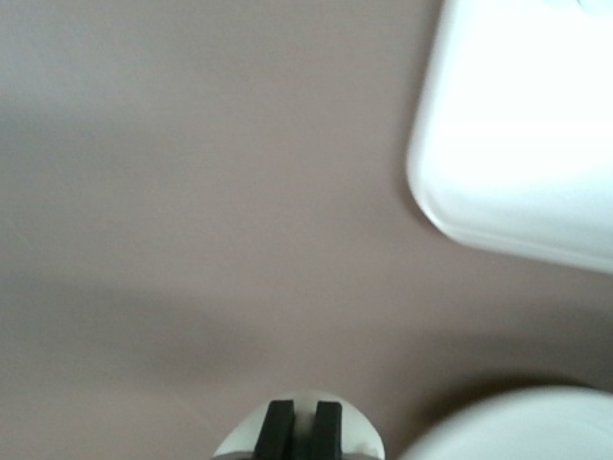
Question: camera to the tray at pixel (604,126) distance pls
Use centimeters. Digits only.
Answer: 25.3

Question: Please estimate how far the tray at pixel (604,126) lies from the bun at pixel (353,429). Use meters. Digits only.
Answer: 0.199

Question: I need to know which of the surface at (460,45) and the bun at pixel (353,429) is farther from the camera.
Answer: surface at (460,45)

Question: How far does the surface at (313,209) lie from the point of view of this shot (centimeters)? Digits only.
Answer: 26.4

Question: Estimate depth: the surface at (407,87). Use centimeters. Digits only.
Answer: 25.4

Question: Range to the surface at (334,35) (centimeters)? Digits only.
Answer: 25.0

